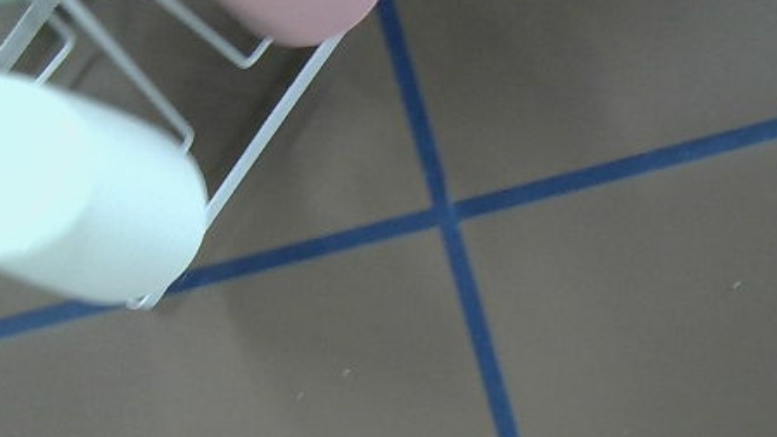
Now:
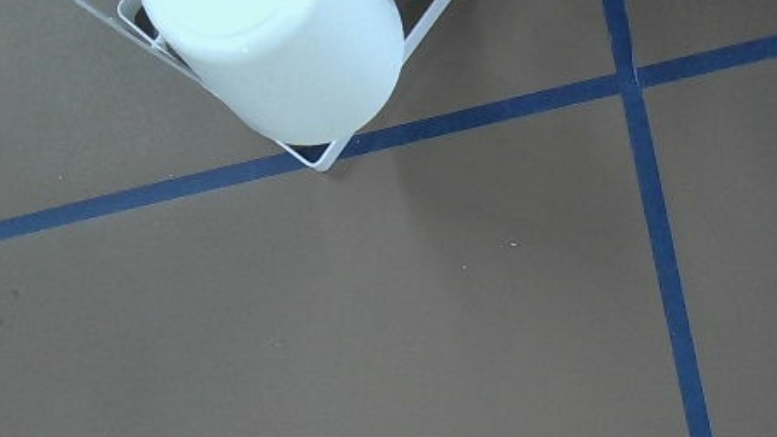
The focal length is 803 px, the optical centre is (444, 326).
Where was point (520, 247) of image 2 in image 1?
[351, 377]
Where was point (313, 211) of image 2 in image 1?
[141, 349]
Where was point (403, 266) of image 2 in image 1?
[235, 401]
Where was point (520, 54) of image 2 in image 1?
[341, 190]
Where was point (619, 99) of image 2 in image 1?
[437, 231]
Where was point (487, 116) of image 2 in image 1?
[312, 250]
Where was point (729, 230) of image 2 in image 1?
[547, 352]
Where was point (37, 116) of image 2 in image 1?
out of view
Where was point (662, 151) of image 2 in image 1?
[480, 279]
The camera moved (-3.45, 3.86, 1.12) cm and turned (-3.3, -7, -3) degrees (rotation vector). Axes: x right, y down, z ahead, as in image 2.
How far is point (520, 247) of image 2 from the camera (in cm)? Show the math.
In image 1: (351, 377)
Lens distortion: small
With the camera's turn undone = (351, 377) rotated by (3.3, 7, 3) degrees = (448, 328)
Disparity in y = 328 − 247 = 81 px
Pixels from centre = 328 − 326 = 2 px
Depth = (focal length × move down − pixels from centre × move ahead) ÷ disparity = (803 × 3.86 − 2 × 1.12) ÷ 81 = (3099.58 − 2.24) ÷ 81 = 3097.34 ÷ 81 = 38.2 cm
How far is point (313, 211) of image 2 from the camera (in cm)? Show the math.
In image 1: (141, 349)
Lens distortion: small
With the camera's turn undone = (141, 349) rotated by (3.3, 7, 3) degrees = (249, 290)
Disparity in y = 290 − 211 = 79 px
Pixels from centre = 290 − 326 = -36 px
Depth = (focal length × move down − pixels from centre × move ahead) ÷ disparity = (803 × 3.86 − (-36) × 1.12) ÷ 79 = (3099.58 − (-40.32)) ÷ 79 = 3139.9 ÷ 79 = 39.7 cm
